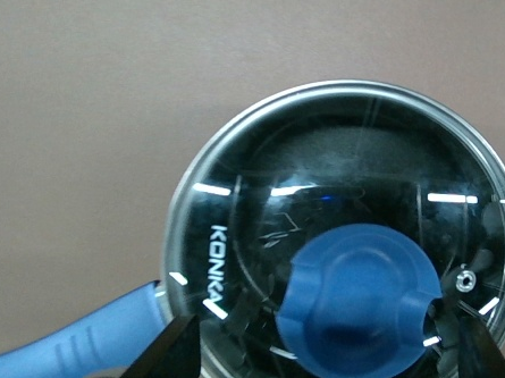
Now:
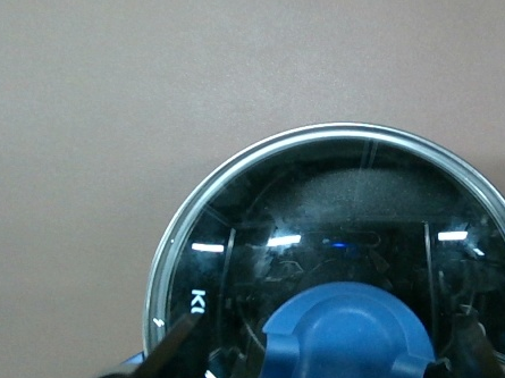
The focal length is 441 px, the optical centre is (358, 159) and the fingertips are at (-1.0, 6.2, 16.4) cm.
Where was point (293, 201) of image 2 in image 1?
[294, 153]
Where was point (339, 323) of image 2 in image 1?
[357, 260]
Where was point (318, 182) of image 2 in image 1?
[320, 136]
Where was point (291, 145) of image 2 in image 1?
[306, 99]
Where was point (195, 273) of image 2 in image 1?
[217, 210]
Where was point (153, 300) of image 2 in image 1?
[172, 233]
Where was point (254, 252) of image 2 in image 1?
[257, 199]
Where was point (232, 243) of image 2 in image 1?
[238, 189]
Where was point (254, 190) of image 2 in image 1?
[259, 140]
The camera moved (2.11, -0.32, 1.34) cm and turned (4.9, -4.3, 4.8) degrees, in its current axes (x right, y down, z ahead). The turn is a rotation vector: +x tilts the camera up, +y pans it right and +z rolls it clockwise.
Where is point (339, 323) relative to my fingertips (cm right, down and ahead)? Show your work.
Match in image 1: (357, 260)
Lens distortion: small
Without the rotation = (357, 260) rotated by (-4.9, 4.3, -4.8) degrees = (401, 299)
Parallax in x = 401 - 339 = 62 px
Pixels from centre = 401 - 358 = 43 px
Depth = (focal length * move right - pixels from centre * move ahead) / parallax = (441 * 2.11 - 43 * 1.34) / 62 = (930.51 - 57.62) / 62 = 872.89 / 62 = 14.1 cm
Right of the camera = (x - centre x) * depth / focal length = (339 - 358) * 14.1 / 441 = -0.6 cm
Down from the camera = (y - centre y) * depth / focal length = (323 - 159) * 14.1 / 441 = 5.2 cm
Offset = (right, down, depth) - fingertips = (-0.6, 5.2, 14.1) - (-1.0, 6.2, 16.4) = (0.4, -1.0, -2.3) cm
Between the fingers? maybe
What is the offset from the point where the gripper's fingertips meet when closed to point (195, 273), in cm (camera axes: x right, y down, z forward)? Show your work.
Match in image 1: (217, 210)
Lens distortion: small
Without the rotation = (217, 210) rotated by (-4.9, 4.3, -4.8) degrees = (257, 257)
Parallax in x = 257 - 195 = 62 px
Pixels from centre = 257 - 358 = -101 px
Depth = (focal length * move right - pixels from centre * move ahead) / parallax = (441 * 2.11 - (-101) * 1.34) / 62 = (930.51 - (-135.34)) / 62 = 1065.85 / 62 = 17.2 cm
Right of the camera = (x - centre x) * depth / focal length = (195 - 358) * 17.2 / 441 = -6.4 cm
Down from the camera = (y - centre y) * depth / focal length = (273 - 159) * 17.2 / 441 = 4.4 cm
Offset = (right, down, depth) - fingertips = (-6.4, 4.4, 17.2) - (-1.0, 6.2, 16.4) = (-5.4, -1.8, 0.8) cm
Between the fingers? no
